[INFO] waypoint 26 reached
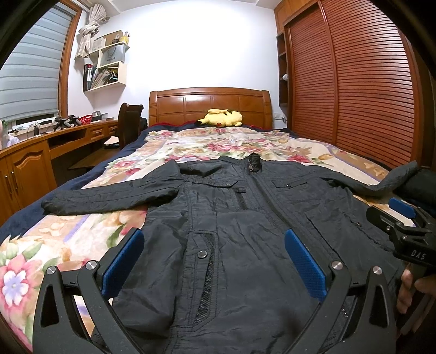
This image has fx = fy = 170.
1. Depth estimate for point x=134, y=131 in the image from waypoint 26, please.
131cm.
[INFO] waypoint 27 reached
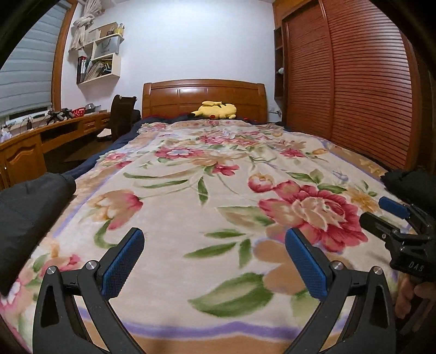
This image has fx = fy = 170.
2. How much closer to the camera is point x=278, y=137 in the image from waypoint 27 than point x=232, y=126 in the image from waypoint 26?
62cm.
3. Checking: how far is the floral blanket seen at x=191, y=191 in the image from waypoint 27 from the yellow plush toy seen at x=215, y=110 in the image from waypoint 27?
141cm.
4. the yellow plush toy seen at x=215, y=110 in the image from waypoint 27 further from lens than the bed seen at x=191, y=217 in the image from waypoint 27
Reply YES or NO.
YES.
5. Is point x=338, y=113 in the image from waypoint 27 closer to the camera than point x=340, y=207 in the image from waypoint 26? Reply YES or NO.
NO.
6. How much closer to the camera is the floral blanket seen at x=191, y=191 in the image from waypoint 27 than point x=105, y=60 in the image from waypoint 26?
85cm.
